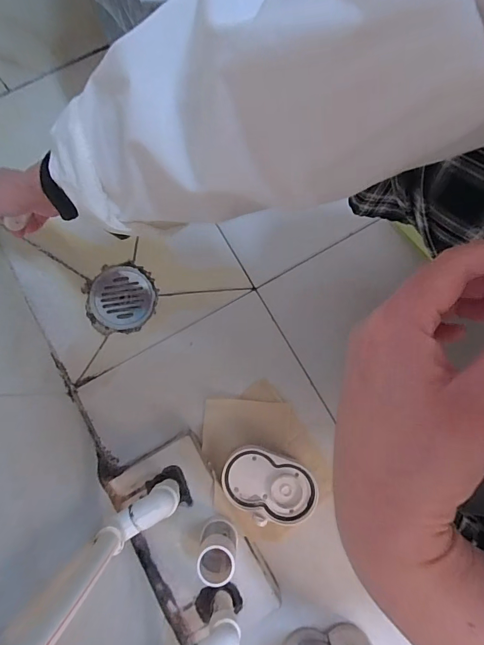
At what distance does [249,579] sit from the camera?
47.6 centimetres

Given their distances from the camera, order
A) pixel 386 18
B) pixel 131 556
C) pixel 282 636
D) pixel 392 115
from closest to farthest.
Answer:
pixel 386 18
pixel 392 115
pixel 131 556
pixel 282 636

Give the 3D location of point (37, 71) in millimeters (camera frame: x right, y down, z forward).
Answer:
(-323, -398, 606)

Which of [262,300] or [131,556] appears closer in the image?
[131,556]

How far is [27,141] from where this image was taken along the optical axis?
658 mm

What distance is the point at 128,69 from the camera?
0.202 metres

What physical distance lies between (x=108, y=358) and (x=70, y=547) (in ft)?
0.853

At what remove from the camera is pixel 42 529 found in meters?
0.325

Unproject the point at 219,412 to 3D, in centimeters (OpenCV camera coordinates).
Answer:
(-3.3, 12.7, 54.2)

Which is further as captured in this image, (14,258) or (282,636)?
(14,258)

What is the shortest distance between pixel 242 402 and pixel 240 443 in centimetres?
5.8

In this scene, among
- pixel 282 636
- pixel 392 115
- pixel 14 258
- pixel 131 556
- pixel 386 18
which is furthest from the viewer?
pixel 14 258

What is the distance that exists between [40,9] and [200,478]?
0.656 metres

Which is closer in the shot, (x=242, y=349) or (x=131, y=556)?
(x=131, y=556)

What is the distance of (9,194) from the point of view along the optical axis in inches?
14.83

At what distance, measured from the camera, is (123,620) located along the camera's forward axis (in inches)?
14.85

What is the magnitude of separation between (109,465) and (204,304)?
0.260m

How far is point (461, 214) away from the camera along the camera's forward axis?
0.274 meters

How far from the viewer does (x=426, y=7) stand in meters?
0.110

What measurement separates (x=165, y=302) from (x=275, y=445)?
0.264 m

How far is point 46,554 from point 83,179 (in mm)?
299

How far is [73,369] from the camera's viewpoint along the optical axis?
0.551m

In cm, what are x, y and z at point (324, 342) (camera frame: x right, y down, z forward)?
(12.3, 2.9, 57.0)
